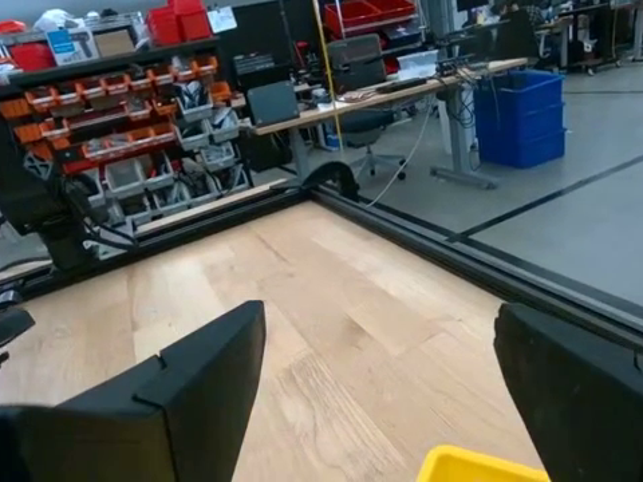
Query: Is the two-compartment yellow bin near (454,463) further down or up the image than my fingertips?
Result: In the image, the two-compartment yellow bin near (454,463) appears further down.
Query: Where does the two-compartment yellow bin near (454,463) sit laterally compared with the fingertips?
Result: 3.9 cm right to line up with the two-compartment yellow bin near (454,463).
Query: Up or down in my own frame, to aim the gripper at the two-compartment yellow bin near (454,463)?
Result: In the gripper's frame, pointing straight at the two-compartment yellow bin near (454,463) requires the gripper to move down.
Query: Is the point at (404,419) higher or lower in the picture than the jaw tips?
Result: The point at (404,419) is lower in the picture.
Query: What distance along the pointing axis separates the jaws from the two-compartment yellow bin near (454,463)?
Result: About 4.1 cm along the axis.
